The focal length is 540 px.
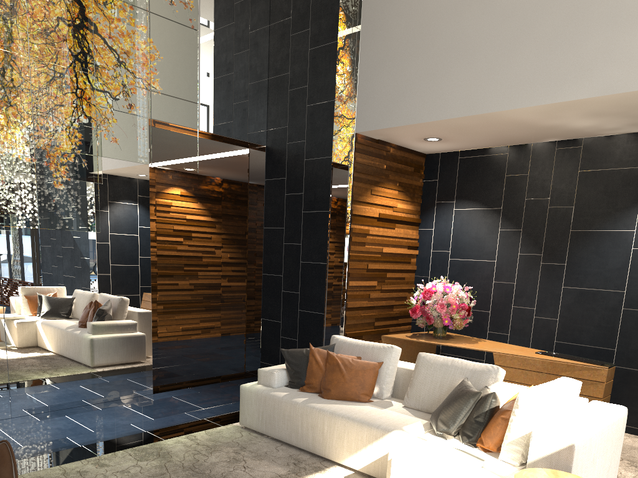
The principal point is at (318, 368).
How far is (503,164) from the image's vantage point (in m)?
5.76

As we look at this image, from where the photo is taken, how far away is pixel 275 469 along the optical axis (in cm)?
395

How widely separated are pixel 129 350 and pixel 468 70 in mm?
4107

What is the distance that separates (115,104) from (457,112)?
283 centimetres

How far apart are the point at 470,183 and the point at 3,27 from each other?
4.54 meters

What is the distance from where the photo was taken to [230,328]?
33.2ft

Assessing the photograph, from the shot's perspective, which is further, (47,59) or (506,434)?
(47,59)

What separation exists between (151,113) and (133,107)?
0.51 feet

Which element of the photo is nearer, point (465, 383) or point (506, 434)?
point (506, 434)

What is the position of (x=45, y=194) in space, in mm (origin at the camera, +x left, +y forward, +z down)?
(1971, 3866, -1250)

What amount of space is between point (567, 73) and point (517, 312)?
243cm

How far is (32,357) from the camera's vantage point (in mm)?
4868

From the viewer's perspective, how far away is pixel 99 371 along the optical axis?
5355mm

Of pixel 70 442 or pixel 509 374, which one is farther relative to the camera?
pixel 509 374

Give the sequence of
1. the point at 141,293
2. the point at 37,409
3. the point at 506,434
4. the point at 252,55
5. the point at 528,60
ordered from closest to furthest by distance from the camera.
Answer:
1. the point at 506,434
2. the point at 528,60
3. the point at 37,409
4. the point at 141,293
5. the point at 252,55

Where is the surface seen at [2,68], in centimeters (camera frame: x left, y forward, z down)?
(209, 354, -198)

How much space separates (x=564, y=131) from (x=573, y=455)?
354 centimetres

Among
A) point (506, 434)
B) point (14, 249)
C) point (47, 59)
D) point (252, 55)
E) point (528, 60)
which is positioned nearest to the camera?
point (506, 434)

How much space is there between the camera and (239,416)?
5.20m

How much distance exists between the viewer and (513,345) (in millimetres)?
5554

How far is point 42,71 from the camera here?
3.71 metres

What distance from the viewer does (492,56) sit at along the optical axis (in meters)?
4.42

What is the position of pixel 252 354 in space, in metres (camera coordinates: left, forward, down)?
(0.87, 7.01, -0.18)
